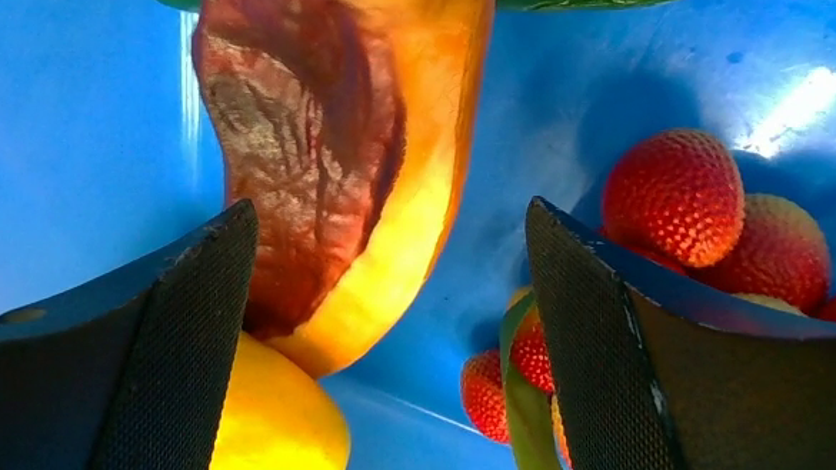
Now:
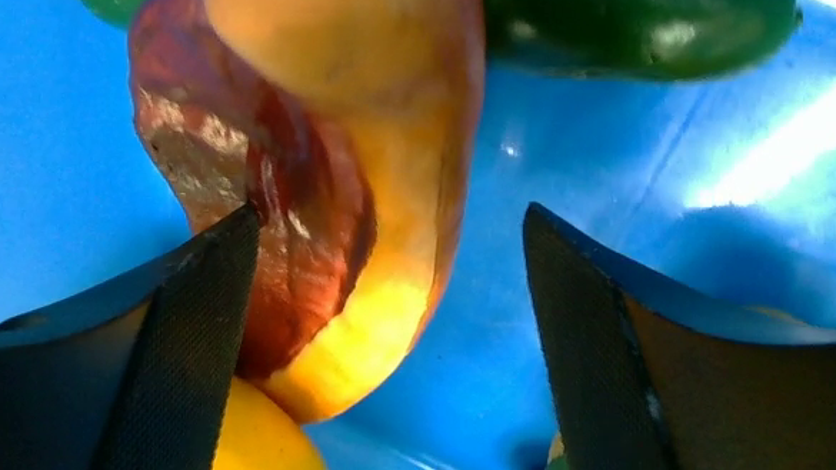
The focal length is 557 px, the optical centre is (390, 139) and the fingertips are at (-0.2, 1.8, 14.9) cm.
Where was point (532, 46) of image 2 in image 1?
out of view
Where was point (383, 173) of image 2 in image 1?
[415, 86]
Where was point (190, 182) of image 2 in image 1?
[236, 130]
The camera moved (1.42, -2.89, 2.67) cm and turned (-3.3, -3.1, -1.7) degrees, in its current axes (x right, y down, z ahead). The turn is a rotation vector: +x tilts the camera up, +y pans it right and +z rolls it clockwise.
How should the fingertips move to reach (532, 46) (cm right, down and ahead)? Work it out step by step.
In image 1: out of view, so can't triangulate
Depth ~ 13.0 cm
Right of the camera = (x - centre x) * depth / focal length = (532 - 390) * 13.0 / 557 = 3.3 cm
Down from the camera = (y - centre y) * depth / focal length = (46 - 139) * 13.0 / 557 = -2.2 cm
Offset = (right, down, depth) - fingertips = (3.3, -2.2, 13.0) - (-0.2, 1.8, 14.9) = (3.5, -4.0, -1.9) cm
Between the fingers? no
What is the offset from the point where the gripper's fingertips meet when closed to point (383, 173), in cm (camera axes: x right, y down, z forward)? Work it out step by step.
In image 1: (415, 86)
Lens distortion: small
Without the rotation = (415, 86) rotated by (3.3, 3.1, 1.7) degrees = (448, 54)
Parallax in y = 54 - 173 = -119 px
Pixels from centre = 54 - 139 = -85 px
Depth = (focal length * move down - pixels from centre * move ahead) / parallax = (557 * (-2.89) - (-85) * 2.67) / (-119) = (-1609.73 - (-226.95)) / (-119) = -1382.78 / (-119) = 11.6 cm
Right of the camera = (x - centre x) * depth / focal length = (383 - 390) * 11.6 / 557 = -0.1 cm
Down from the camera = (y - centre y) * depth / focal length = (173 - 139) * 11.6 / 557 = 0.7 cm
Offset = (right, down, depth) - fingertips = (-0.1, 0.7, 11.6) - (-0.2, 1.8, 14.9) = (0.1, -1.1, -3.3) cm
Between the fingers? no
